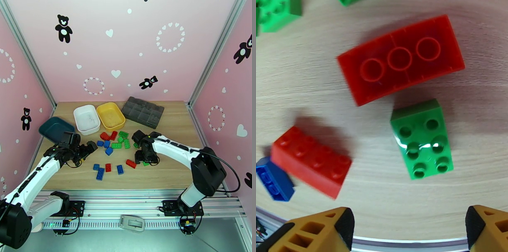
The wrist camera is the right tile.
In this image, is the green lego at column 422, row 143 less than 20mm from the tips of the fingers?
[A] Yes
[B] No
B
